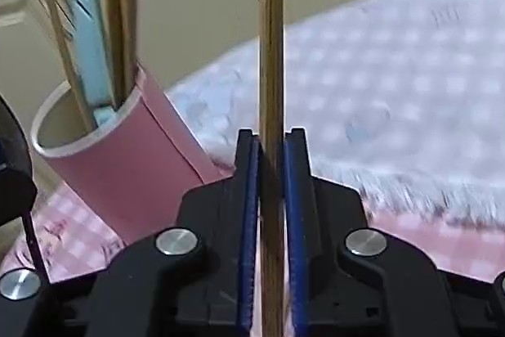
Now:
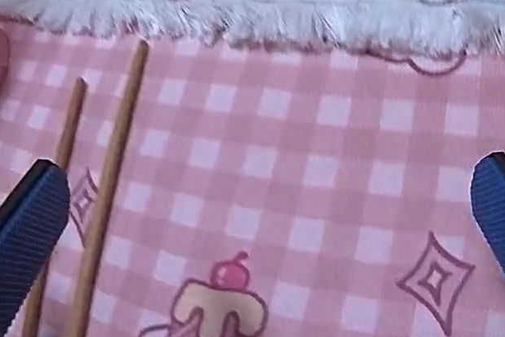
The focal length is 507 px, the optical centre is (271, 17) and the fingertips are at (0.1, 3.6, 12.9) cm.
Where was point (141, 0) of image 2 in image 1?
[368, 174]
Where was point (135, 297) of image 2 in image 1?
out of view
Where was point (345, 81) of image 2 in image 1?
out of view
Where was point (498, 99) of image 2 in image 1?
out of view
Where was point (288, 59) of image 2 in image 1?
[494, 237]
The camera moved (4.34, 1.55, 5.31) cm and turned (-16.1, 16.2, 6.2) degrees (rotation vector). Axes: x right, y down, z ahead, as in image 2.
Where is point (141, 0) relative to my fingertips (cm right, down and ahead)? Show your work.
In image 1: (368, 174)
Lens distortion: too large to triangulate
Depth by eye ≈ 24.5 cm
Right of the camera = (x - centre x) · depth / focal length = (141 - 271) · 24.5 / 507 = -6.3 cm
Down from the camera = (y - centre y) · depth / focal length = (0 - 17) · 24.5 / 507 = -0.8 cm
From the fingertips = (right, down, depth) - fingertips = (-6.3, -0.8, 24.5) - (0.1, 3.6, 12.9) = (-6.4, -4.4, 11.6) cm
Would closing now pinch that exact spot? no
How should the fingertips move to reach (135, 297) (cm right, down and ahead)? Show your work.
In image 1: out of view, so can't triangulate
Depth by eye ≈ 16.6 cm
Right of the camera ≈ -5.2 cm
Down from the camera ≈ 10.6 cm
From the fingertips = (right, down, depth) - fingertips = (-5.2, 10.6, 16.6) - (0.1, 3.6, 12.9) = (-5.3, 7.0, 3.7) cm
Would closing now pinch that exact spot? no
